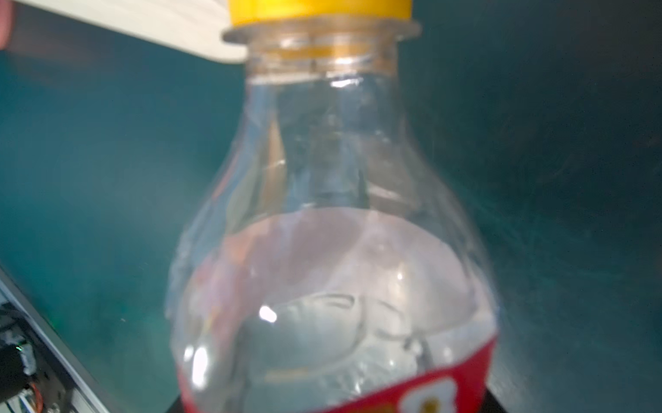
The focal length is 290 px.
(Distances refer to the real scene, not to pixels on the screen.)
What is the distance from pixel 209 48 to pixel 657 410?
11.18 inches

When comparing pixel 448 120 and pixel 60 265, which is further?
pixel 60 265

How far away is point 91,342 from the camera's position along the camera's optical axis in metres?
0.35

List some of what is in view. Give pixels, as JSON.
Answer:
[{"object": "clear plastic bottle", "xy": [328, 224]}]

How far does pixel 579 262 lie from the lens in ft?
0.48

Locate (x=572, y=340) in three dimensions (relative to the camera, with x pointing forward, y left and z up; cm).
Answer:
(15.2, -11.7, -6.0)

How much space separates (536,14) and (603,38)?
0.03m

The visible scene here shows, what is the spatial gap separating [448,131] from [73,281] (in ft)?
1.45

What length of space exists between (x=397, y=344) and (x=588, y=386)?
0.498 feet

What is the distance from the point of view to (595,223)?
14.1 cm

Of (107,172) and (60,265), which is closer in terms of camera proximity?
(107,172)

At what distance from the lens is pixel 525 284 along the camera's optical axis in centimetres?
15.7

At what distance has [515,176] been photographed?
0.15 metres

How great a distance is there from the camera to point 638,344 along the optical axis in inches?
5.59

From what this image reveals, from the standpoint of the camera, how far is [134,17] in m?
0.13

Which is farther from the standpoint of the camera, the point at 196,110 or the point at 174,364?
the point at 174,364

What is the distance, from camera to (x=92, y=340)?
0.35 meters

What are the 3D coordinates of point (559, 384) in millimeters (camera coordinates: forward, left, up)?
(157, -112, -81)
